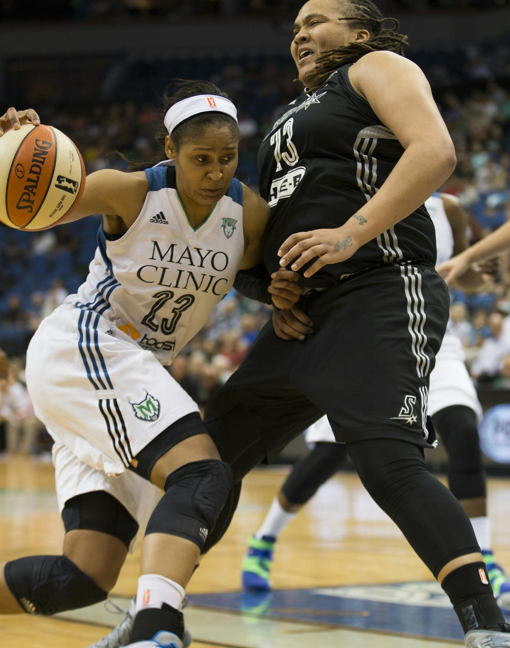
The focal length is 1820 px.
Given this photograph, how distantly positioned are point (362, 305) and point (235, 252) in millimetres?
649

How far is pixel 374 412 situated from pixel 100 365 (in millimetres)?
836

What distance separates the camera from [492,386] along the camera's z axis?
21052 millimetres

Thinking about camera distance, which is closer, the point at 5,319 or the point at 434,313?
the point at 434,313

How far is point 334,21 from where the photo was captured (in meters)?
5.62

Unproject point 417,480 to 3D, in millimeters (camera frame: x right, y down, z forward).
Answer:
(421, 405, 4716)

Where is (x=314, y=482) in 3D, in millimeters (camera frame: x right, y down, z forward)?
(295, 789, 9048)

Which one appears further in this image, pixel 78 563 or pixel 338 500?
pixel 338 500

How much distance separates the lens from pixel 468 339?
22911 mm

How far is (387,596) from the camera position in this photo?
8.13m

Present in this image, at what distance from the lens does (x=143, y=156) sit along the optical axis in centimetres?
3752

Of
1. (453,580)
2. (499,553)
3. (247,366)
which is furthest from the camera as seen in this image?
(499,553)

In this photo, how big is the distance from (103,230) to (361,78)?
3.11 ft

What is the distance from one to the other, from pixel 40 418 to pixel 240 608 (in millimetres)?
2253

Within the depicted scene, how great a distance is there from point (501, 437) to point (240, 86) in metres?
20.3

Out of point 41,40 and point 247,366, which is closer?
point 247,366

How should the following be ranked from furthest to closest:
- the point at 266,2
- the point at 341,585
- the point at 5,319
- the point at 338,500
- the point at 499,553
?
1. the point at 266,2
2. the point at 5,319
3. the point at 338,500
4. the point at 499,553
5. the point at 341,585

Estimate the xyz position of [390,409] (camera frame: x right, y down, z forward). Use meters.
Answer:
(0.36, 0.23, 4.80)

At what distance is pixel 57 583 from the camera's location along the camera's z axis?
5.31m

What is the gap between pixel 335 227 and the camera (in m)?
5.22

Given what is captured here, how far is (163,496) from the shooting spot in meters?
4.77

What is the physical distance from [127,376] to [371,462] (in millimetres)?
765

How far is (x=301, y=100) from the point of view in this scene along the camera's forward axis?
5797 millimetres
